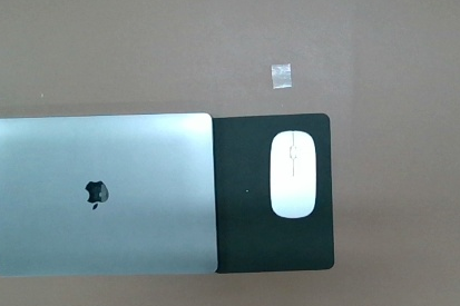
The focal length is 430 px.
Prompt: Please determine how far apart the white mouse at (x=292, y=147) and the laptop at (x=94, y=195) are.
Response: ~0.264 m.

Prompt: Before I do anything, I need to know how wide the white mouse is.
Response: ~0.058 m.

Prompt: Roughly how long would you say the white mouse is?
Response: ~0.113 m.

